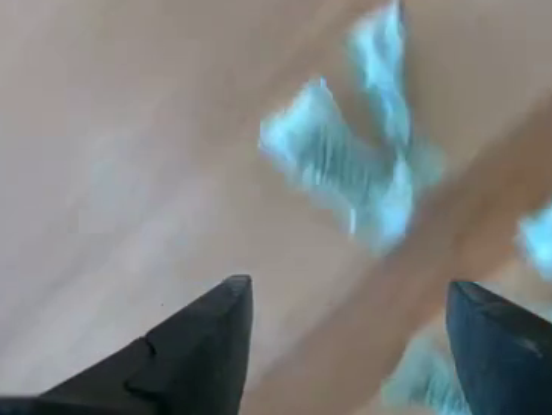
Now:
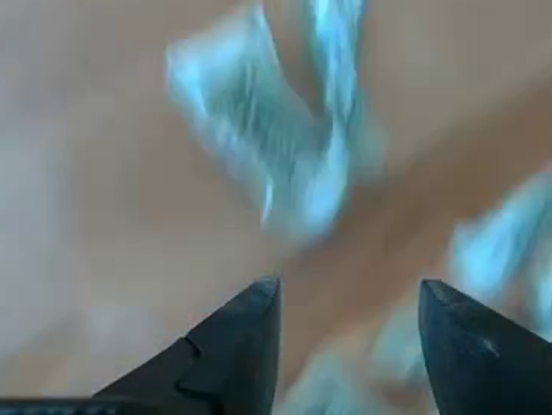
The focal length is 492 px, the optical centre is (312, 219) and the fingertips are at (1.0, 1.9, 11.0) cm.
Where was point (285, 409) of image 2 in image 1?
[391, 385]
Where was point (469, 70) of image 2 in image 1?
[508, 80]
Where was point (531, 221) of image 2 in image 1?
out of view
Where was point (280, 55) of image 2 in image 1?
[342, 109]
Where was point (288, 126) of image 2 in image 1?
[358, 163]
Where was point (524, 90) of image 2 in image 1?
out of view
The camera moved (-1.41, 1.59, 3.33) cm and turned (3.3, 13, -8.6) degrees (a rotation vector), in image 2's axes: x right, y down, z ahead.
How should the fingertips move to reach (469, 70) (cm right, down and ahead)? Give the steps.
In image 1: (508, 80)
Lens distortion: small
Corrected for the turn = (508, 80) rotated by (-3.3, -13, 8.6) degrees = (401, 138)
Parallax in x = 401 − 469 = -68 px
Pixels from centre = 401 − 312 = 89 px
Depth = (focal length × move right − pixels from centre × move ahead) / parallax = (492 × (-1.41) − 89 × 3.33) / (-68) = (-693.72 − 296.37) / (-68) = -990.09 / (-68) = 14.6 cm
Right of the camera = (x − centre x) × depth / focal length = (469 − 312) × 14.6 / 492 = 4.7 cm
Down from the camera = (y − centre y) × depth / focal length = (70 − 219) × 14.6 / 492 = -4.4 cm
Offset = (right, down, depth) − fingertips = (4.7, -4.4, 14.6) − (1.0, 1.9, 11.0) = (3.7, -6.3, 3.6) cm
Is that point where the fingertips would close? no
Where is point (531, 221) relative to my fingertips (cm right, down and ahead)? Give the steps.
In image 1: out of view, so can't triangulate
Depth by eye ≈ 15.9 cm
Right of the camera = (x − centre x) × depth / focal length = (531 − 312) × 15.9 / 492 = 7.1 cm
Down from the camera = (y − centre y) × depth / focal length = (221 − 219) × 15.9 / 492 = 0.1 cm
Offset = (right, down, depth) − fingertips = (7.1, 0.1, 15.9) − (1.0, 1.9, 11.0) = (6.1, -1.8, 4.9) cm
Is that point where the fingertips would close? no
